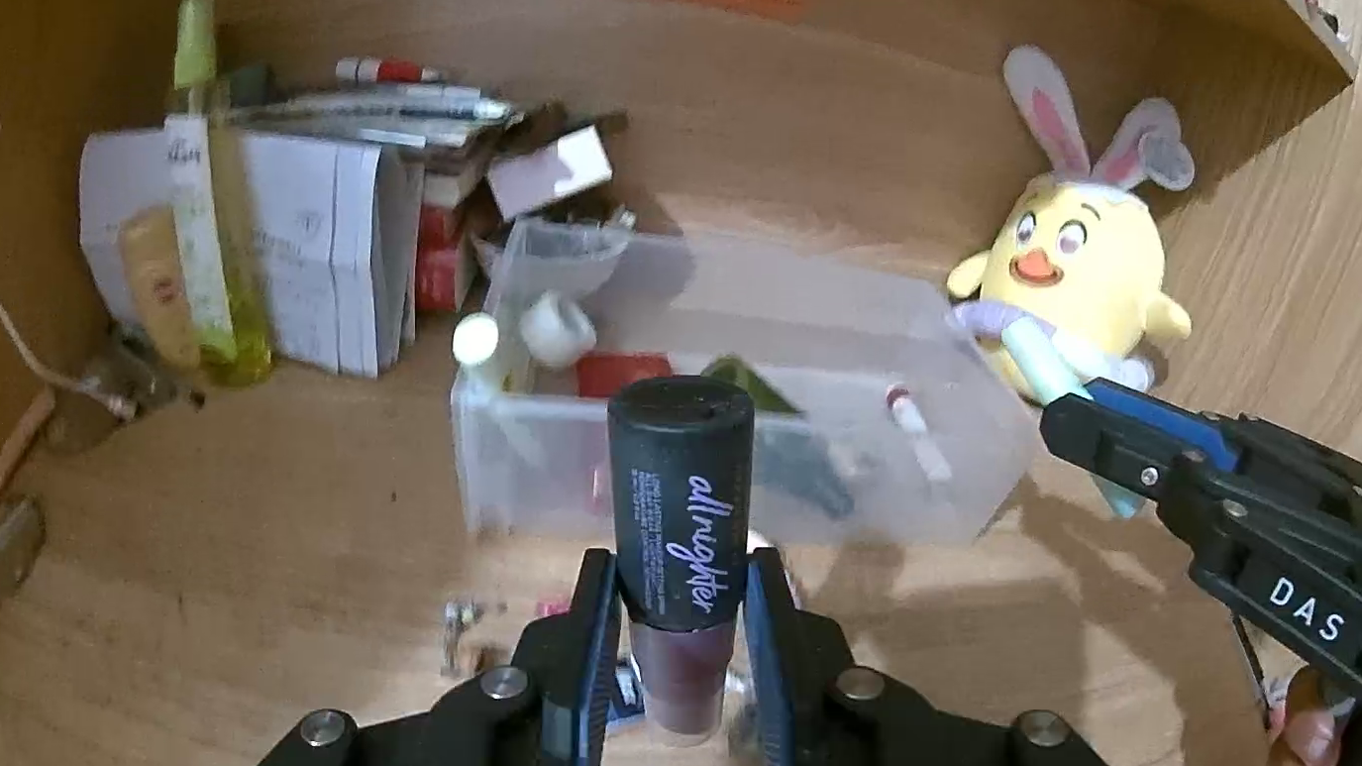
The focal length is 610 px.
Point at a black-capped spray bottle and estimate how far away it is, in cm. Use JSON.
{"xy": [681, 508], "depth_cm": 9.8}
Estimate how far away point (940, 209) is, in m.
0.451
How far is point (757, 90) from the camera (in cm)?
38.6
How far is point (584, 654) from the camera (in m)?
0.084
